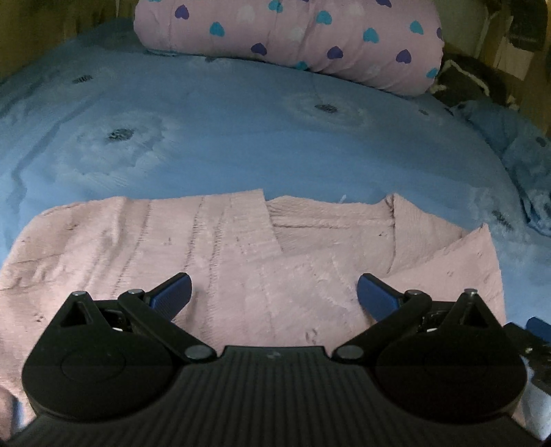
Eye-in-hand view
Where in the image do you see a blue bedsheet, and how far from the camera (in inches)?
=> (x=240, y=137), 12.9 inches
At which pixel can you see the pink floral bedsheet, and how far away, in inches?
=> I can't see the pink floral bedsheet here.
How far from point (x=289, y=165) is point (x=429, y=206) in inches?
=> 7.4 inches.
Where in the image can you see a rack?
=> This photo doesn't show any rack.
